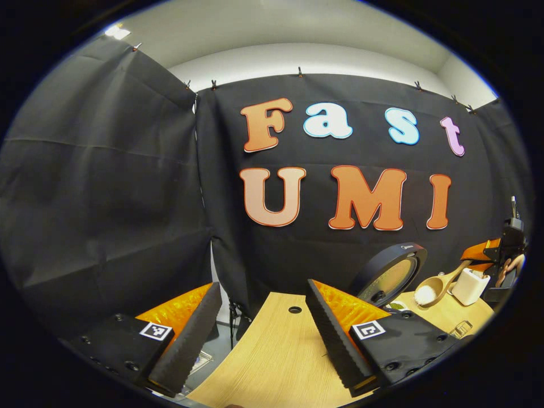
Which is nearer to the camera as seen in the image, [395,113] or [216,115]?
[395,113]

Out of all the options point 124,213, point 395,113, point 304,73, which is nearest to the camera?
point 124,213

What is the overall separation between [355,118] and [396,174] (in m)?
0.373

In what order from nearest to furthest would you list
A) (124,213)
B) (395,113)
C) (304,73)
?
(124,213) < (395,113) < (304,73)

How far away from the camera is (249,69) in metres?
0.877

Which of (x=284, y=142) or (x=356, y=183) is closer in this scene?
(x=356, y=183)

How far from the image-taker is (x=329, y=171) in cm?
80.6

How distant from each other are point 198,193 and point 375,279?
37.72 inches

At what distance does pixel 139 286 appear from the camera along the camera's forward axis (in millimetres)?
455

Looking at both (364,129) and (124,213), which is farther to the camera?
(364,129)

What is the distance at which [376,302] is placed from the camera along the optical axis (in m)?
0.376

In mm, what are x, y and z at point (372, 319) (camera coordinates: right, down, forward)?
(62, 78, 75)

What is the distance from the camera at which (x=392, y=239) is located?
0.734 metres

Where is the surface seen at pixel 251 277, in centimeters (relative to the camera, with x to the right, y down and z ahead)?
(-12.5, 54.0, 108.2)

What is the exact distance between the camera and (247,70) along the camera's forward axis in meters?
0.881

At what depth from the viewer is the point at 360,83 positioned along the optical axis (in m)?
0.728

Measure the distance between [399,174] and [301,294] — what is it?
2.913 ft

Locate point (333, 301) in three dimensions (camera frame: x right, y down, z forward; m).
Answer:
(0.046, 0.080, 0.108)

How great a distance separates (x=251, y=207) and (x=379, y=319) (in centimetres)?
89.8

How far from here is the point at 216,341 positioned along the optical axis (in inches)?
40.86

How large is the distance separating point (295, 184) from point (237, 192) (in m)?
0.342

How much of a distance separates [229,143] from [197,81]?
0.672 meters

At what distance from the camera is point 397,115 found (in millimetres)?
682
